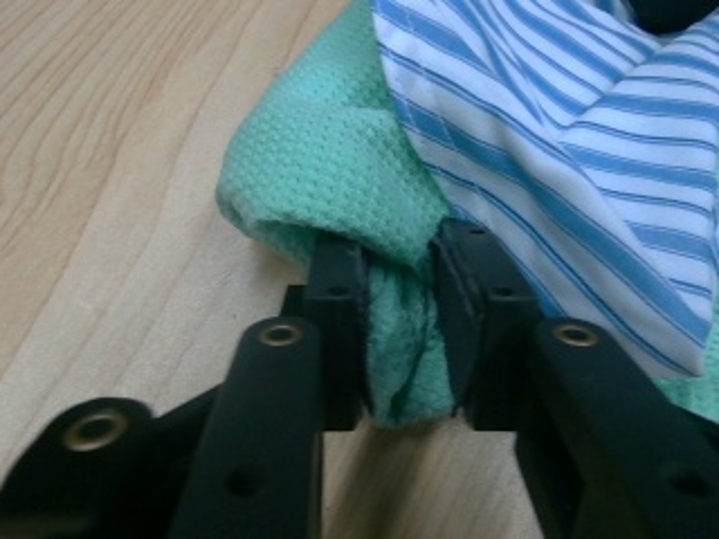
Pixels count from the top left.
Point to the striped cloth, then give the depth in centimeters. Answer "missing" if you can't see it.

<587, 144>, 10.8 centimeters

